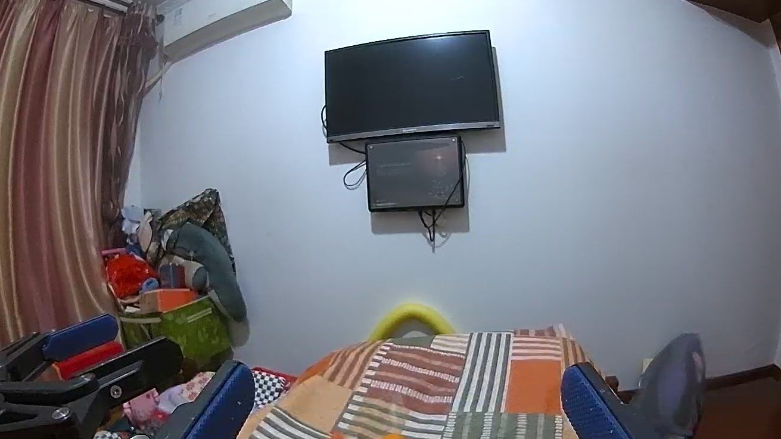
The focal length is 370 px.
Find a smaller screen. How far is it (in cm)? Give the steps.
Position in the image: (416, 174)
Endpoints: (366, 177), (466, 172)
Span in pixels = sqrt((466 - 366)**2 + (177 - 172)**2) = 100 px
Physical span ~ 39.5 cm
Depth = focal length * physical span / span in pixels = 370 * 39.5 / 100 = 146.2 cm
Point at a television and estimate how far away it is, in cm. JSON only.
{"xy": [412, 84], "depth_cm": 136.2}
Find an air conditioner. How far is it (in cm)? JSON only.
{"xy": [226, 9], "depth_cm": 139.8}
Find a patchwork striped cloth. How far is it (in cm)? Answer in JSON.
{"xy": [416, 388], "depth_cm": 72.7}
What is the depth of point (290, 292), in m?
1.695
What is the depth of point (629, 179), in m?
1.312
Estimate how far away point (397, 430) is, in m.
0.646
